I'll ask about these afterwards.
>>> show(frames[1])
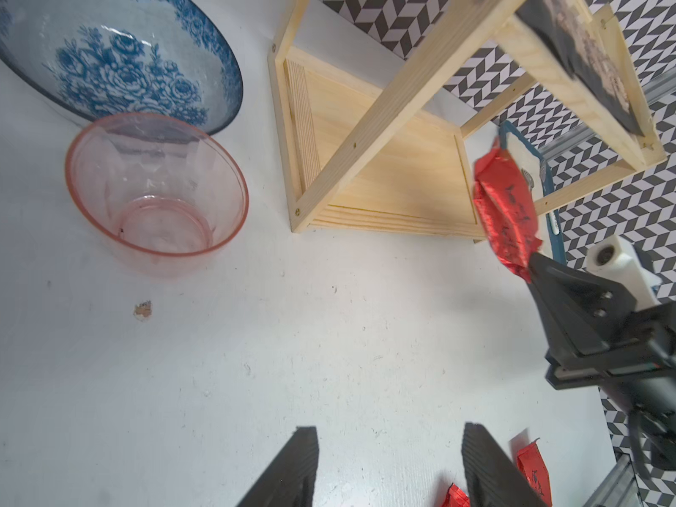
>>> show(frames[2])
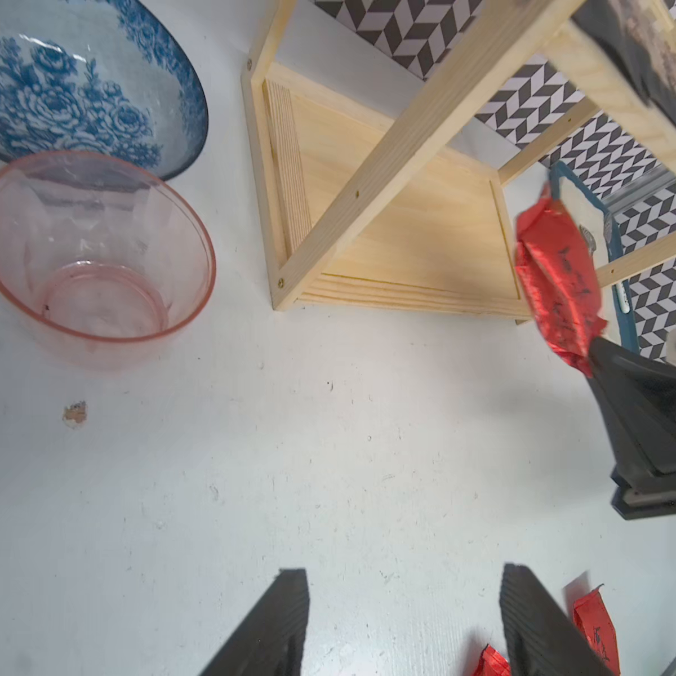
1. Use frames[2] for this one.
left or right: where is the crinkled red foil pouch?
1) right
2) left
1) right
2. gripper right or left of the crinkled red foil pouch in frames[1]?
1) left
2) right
1) left
